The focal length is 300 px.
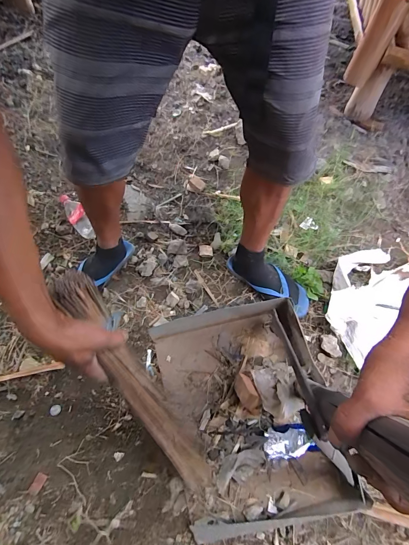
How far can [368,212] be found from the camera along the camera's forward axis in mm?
1016

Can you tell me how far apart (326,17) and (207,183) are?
0.709 m

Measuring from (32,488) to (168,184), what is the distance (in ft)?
3.143

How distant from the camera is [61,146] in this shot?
1.192m

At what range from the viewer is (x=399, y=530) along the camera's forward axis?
645mm

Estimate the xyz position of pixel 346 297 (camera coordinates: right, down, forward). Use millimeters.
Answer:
(396, 70, 836)

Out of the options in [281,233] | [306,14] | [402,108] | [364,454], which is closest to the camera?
[364,454]

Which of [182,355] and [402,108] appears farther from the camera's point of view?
[402,108]

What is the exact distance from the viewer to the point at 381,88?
1203mm

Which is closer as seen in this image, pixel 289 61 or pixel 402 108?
pixel 289 61

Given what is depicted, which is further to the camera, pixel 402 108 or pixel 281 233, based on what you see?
pixel 402 108

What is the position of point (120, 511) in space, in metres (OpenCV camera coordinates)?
(-0.178, 0.511, 0.643)

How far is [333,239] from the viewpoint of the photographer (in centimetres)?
96.7

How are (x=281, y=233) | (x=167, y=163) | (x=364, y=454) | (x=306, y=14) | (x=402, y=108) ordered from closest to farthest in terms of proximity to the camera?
1. (x=364, y=454)
2. (x=306, y=14)
3. (x=281, y=233)
4. (x=167, y=163)
5. (x=402, y=108)

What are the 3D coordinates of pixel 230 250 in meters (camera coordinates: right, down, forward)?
(0.083, -0.071, 0.955)

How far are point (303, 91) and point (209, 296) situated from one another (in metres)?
0.552

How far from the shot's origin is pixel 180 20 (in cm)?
41.8

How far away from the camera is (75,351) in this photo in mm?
357

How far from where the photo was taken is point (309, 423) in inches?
15.03

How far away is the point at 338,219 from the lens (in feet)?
3.347

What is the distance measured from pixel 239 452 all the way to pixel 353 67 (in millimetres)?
1279

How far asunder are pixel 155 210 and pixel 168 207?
0.052 m

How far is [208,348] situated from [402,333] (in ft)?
1.882
